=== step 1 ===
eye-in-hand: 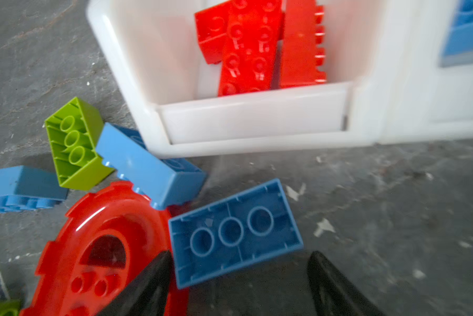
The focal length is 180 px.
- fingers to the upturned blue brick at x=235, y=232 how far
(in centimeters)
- 1.5 cm.
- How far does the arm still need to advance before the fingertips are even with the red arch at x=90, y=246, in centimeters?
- 1.3 cm.
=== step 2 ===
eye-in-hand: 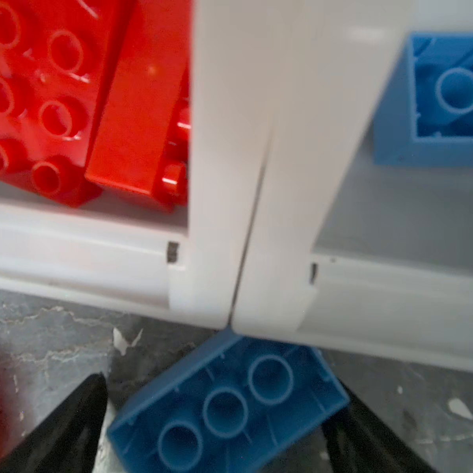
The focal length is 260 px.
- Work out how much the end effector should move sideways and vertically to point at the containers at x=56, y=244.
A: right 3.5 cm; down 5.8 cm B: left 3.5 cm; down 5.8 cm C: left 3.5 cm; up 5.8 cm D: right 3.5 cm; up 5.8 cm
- C: left 3.5 cm; up 5.8 cm
